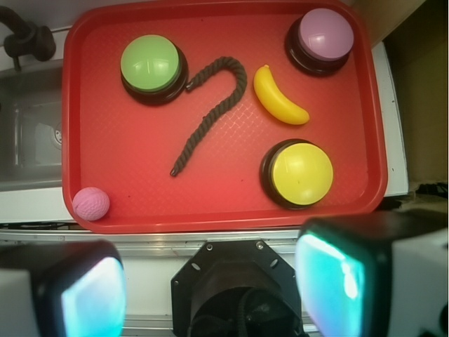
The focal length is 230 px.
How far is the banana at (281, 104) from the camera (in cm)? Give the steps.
Real span: about 8.3 cm
Edge pixels: (255, 73), (298, 124)
Apparent span = sqrt((298 - 255)^2 + (124 - 73)^2) = 67 px
Depth = focal length * real span / apparent span = 230 * 8.3 / 67 = 28.5 cm
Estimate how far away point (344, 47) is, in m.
0.276
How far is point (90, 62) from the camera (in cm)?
31.1
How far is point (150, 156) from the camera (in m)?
0.305
